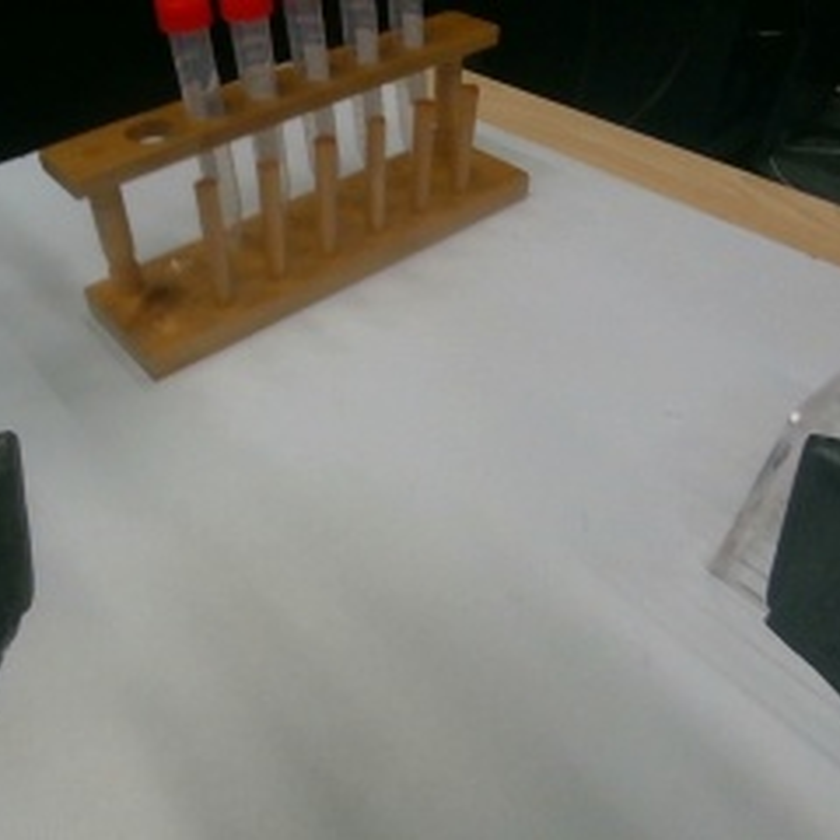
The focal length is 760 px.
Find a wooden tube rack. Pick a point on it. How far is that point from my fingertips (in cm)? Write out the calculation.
Where the fingertips would meet: pixel (380, 463), depth ≈ 11.2 cm
Wooden tube rack: pixel (180, 302), depth ≈ 35.1 cm
Ahead = object depth - fingertip depth = 35.1 - 11.2 = 23.9 cm
Right of the fingertips ≈ -7.4 cm
Down from the fingertips ≈ -6.0 cm
Distance = √(ahead² + right² + down²) = √(23.9² + (-7.4)² + (-6.0)²) = 25.7 cm
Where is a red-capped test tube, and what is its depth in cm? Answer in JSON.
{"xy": [194, 57], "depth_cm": 30.6}
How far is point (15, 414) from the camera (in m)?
0.326
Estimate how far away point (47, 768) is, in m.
0.218
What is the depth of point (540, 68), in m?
1.496
